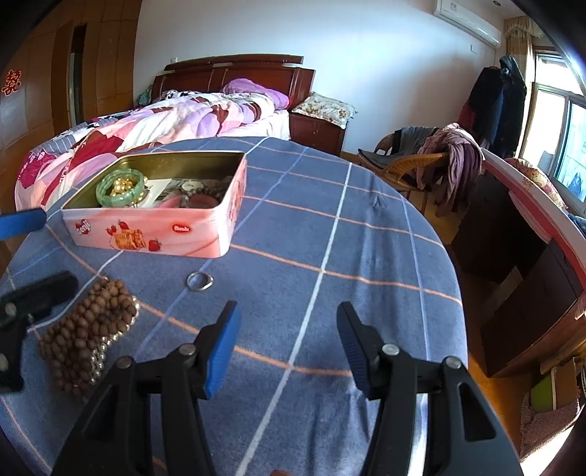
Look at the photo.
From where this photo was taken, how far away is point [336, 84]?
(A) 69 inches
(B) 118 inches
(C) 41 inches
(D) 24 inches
A
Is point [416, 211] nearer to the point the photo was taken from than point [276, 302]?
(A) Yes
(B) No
B
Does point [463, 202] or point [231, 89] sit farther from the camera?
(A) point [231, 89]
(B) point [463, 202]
A
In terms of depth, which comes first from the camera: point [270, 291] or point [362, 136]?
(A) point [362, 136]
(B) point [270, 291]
B
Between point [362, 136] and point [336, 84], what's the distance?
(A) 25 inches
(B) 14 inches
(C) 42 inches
A
